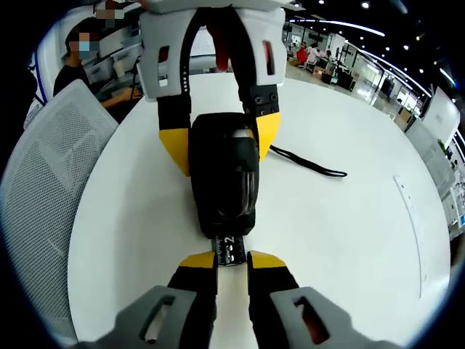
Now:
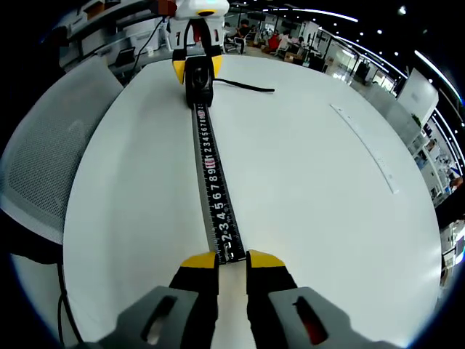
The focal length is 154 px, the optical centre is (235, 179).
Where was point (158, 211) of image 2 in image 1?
out of view
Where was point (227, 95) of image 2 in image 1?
[273, 189]
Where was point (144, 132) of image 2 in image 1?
[133, 273]
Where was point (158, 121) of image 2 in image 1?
[151, 252]
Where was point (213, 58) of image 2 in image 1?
[257, 119]
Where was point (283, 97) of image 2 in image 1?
[351, 180]
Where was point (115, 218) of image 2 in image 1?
out of view
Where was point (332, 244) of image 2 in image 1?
out of view
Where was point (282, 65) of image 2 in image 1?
[330, 96]
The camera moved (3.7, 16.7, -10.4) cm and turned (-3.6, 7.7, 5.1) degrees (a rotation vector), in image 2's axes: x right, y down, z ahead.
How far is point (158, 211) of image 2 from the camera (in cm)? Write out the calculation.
Same point in image 1: out of view, so can't triangulate
Depth ~ 14.1 cm
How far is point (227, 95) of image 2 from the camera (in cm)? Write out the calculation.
Same point in image 1: (273, 189)
Lens distortion: too large to triangulate
Depth ~ 27.8 cm
